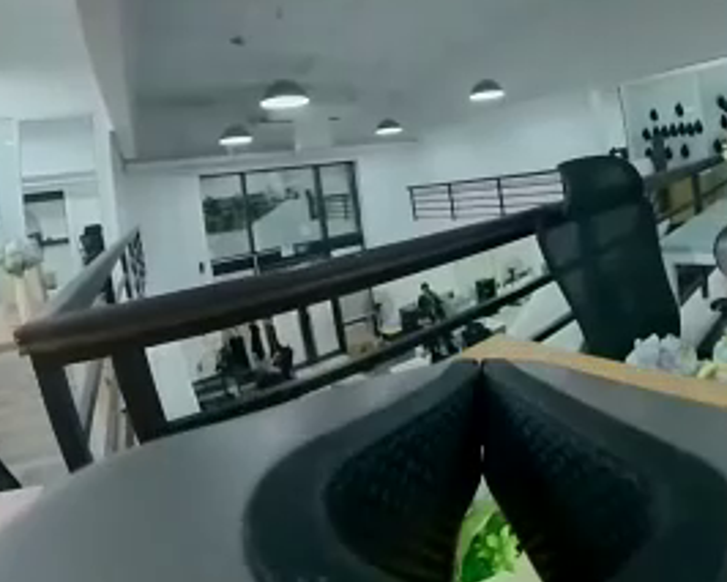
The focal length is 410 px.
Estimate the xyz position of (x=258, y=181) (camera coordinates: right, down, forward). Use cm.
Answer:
(-186.2, -180.8, 708.8)

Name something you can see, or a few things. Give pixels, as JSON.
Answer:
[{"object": "flower", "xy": [487, 561]}]

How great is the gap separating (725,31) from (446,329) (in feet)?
18.02

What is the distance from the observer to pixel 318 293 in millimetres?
879

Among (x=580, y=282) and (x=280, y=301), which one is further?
(x=580, y=282)

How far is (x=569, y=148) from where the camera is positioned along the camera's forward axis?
5.59m

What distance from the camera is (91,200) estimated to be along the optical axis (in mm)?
6100

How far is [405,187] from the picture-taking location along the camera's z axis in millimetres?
6984

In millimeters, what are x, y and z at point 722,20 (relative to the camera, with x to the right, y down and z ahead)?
(4311, -3068, 3010)

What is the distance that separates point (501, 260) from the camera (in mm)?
7684

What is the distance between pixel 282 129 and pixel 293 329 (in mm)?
4155

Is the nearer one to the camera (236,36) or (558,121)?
(236,36)

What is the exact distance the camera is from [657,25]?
3.68 meters

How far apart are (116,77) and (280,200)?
4632 mm

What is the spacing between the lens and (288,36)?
5159 millimetres

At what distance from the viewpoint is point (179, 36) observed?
4.73 meters

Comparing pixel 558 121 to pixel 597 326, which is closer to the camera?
pixel 597 326

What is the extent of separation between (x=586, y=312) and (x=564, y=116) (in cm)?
571.7
